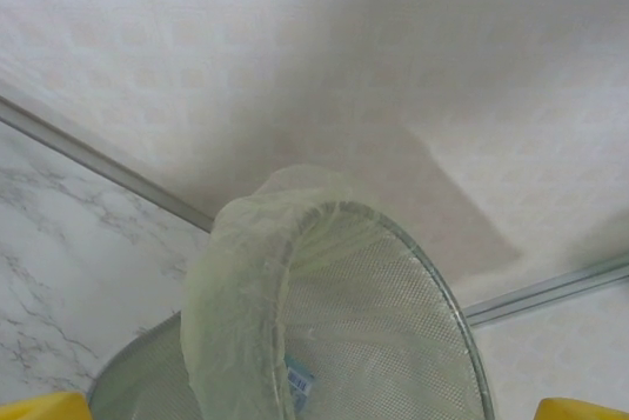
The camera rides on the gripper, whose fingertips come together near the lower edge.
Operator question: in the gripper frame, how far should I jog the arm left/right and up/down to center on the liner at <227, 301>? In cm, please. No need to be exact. left: 5 centimeters, down: 6 centimeters
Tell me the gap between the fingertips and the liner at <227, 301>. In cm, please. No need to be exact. 16 centimeters
